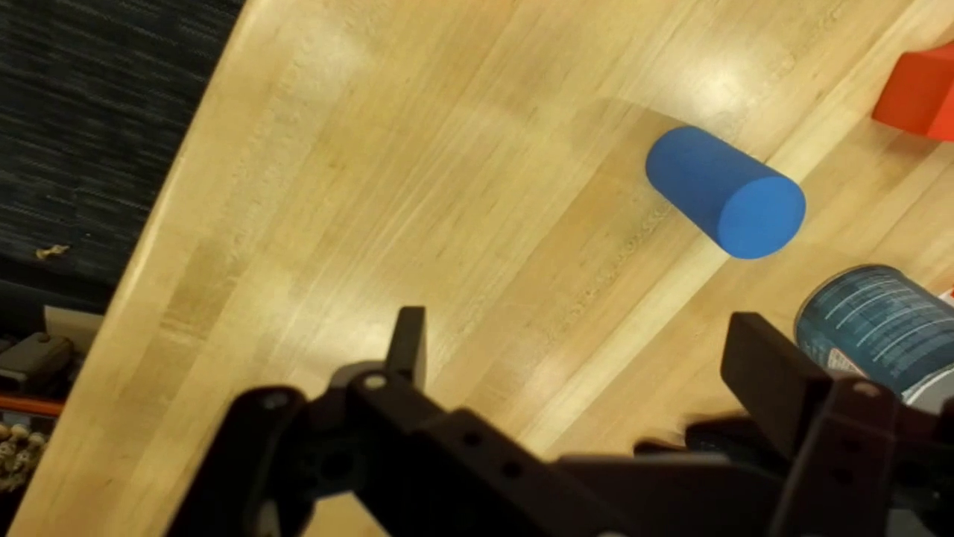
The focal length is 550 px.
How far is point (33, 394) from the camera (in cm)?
105.6
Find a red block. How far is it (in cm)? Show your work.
Location: (916, 93)
Opposite edges: (912, 51), (912, 133)
Size in pixels = 133 - 51 = 82 px
Physical size ≈ 4.0 cm
Distance = focal length × physical size / size in pixels = 550 × 4.0 / 82 = 26.8 cm
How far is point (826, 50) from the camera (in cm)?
26.9
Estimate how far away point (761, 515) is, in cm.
8.3
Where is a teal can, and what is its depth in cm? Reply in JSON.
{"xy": [879, 328], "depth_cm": 29.5}
